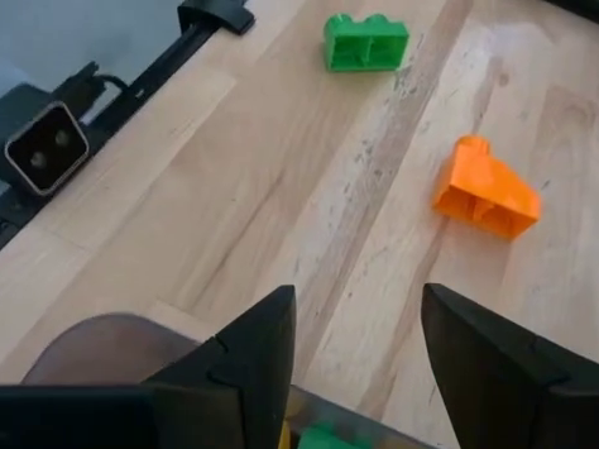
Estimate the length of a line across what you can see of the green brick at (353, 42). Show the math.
True size ≈ 6.7 cm
Opposite edges: (325, 43), (407, 41)
Apparent size = √((407 − 325)² + (43 − 41)²) = 82 px
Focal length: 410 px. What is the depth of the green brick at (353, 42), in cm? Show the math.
Distance from the camera = focal length × true size ÷ apparent size = 410 × 6.7 ÷ 82 = 33.5 cm
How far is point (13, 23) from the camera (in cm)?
138.2
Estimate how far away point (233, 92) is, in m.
0.312
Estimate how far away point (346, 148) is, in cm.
30.3
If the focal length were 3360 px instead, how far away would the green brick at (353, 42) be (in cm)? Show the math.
Distance from the camera = focal length × true size ÷ apparent size = 3360 × 6.7 ÷ 82 = 274.5 cm
